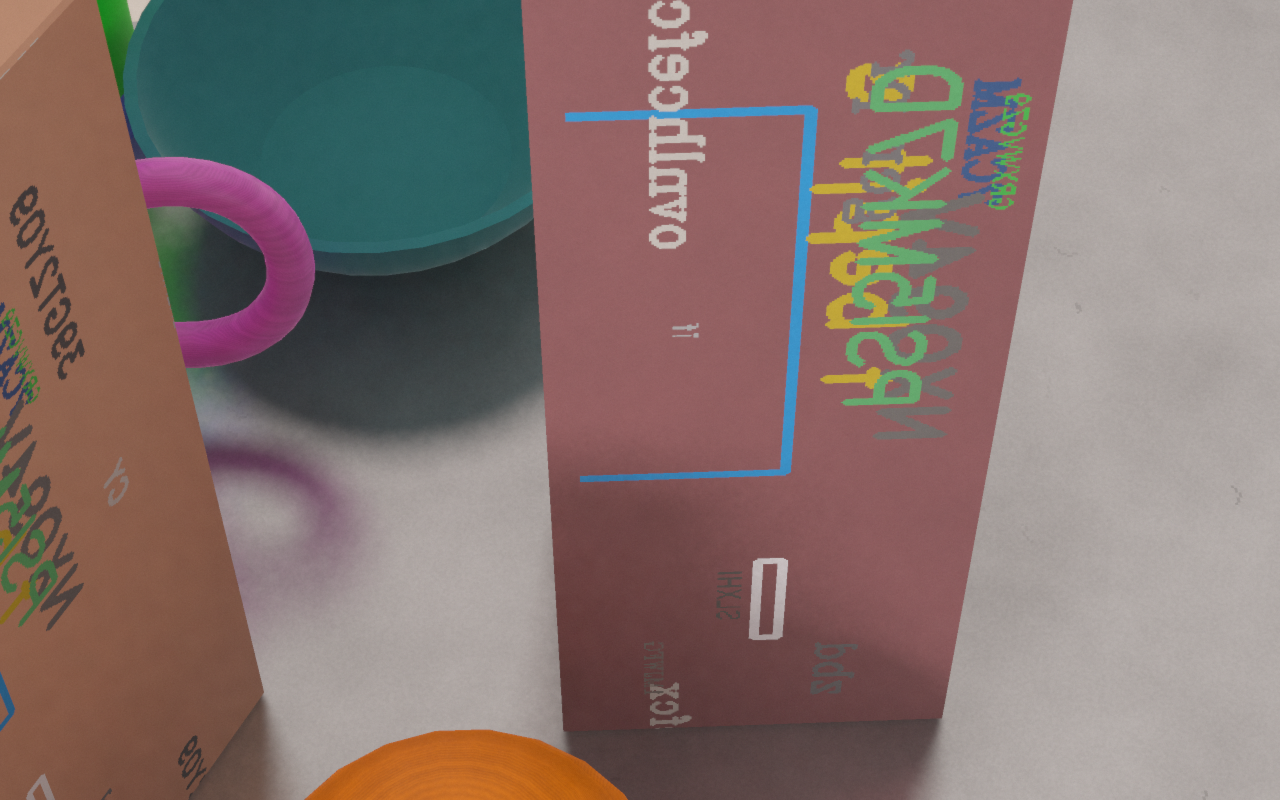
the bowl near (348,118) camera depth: 62 centimeters
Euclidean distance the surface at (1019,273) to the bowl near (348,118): 25 centimeters
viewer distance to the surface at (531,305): 59 centimeters
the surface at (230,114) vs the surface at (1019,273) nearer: the surface at (1019,273)
